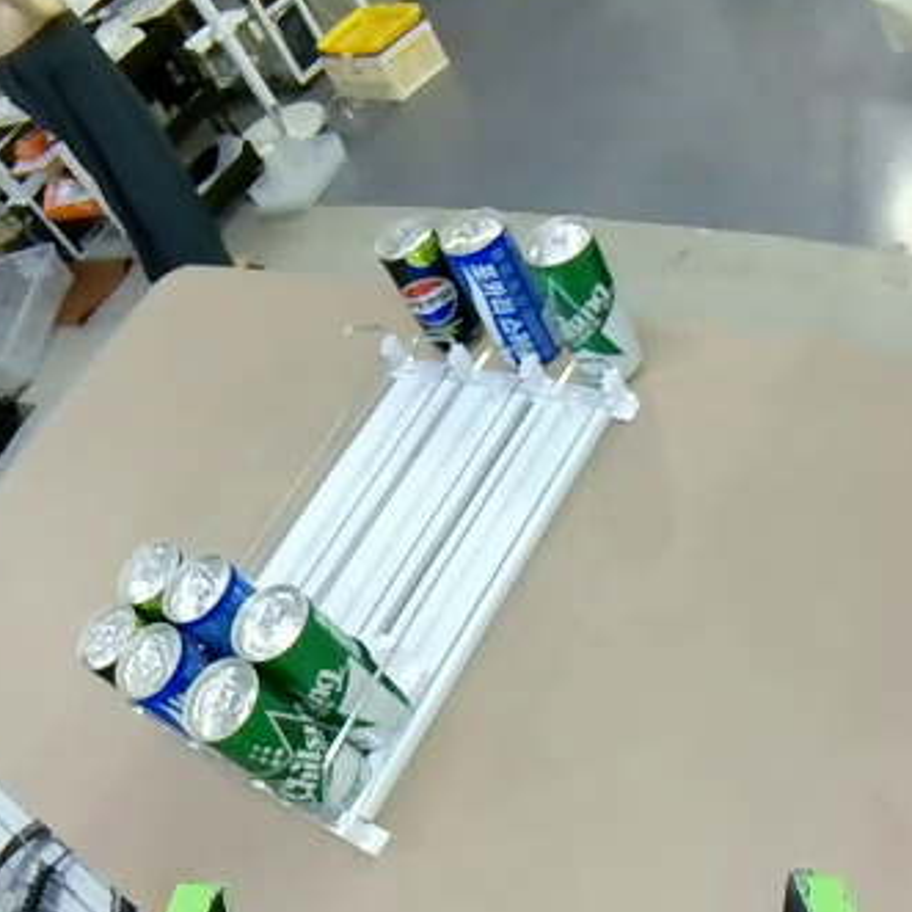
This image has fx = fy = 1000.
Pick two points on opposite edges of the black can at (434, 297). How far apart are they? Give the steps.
True size ≈ 11.2 cm
Edges: (396, 225), (457, 342)
Apparent size = √((457 − 396)² + (342 − 225)²) = 132 px
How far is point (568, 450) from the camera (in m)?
0.734
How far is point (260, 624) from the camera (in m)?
0.564
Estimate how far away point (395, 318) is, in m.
0.917
